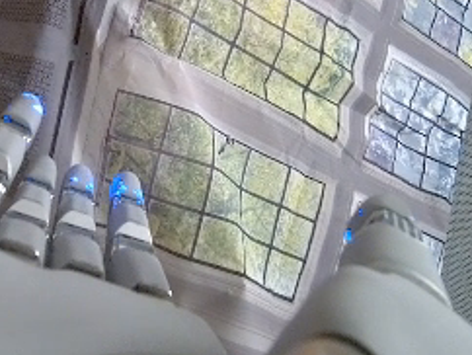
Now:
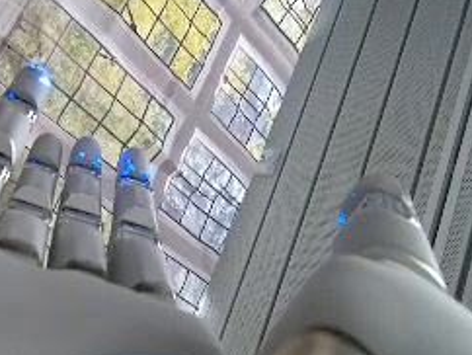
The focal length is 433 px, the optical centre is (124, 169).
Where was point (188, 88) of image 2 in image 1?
out of view
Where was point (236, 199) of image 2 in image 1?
[459, 127]
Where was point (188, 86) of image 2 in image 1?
out of view
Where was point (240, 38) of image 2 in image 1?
out of view
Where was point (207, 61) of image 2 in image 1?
out of view
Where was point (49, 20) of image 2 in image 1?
out of view
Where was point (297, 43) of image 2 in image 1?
out of view
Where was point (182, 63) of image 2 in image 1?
out of view
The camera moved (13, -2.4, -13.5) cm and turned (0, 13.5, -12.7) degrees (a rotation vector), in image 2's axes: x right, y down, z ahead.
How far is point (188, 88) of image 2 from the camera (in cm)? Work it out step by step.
In image 1: out of view, so can't triangulate
Depth ≈ 89.1 cm
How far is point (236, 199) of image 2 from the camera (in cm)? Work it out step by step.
In image 1: (459, 127)
Lens distortion: small
With the camera's turn undone = (459, 127) rotated by (0, -13.5, 12.7) degrees = (320, 187)
Parallax in x = 320 − 236 = 84 px
Pixels from centre = 320 − 124 = 196 px
Depth = (focal length × move right − pixels from centre × move ahead) / parallax = (433 × 13 − 196 × (-13.5)) / 84 = (5629 − (-2646)) / 84 = 8275 / 84 = 98.5 cm
